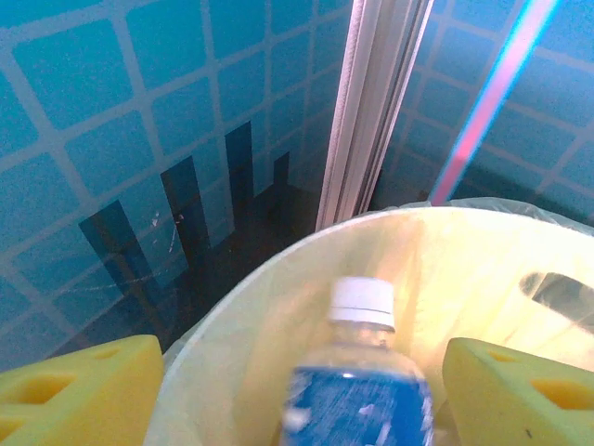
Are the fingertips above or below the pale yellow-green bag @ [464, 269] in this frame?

below

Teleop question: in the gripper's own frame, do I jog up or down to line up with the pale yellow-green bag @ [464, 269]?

down

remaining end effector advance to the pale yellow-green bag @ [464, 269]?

10.2 centimetres

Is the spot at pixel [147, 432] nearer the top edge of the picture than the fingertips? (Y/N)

N

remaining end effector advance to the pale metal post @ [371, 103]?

22.1 centimetres

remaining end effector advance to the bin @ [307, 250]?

6.8 centimetres

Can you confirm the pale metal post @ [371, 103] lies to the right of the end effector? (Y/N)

Y

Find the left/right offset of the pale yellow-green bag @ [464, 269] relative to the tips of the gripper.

9.1 centimetres to the right

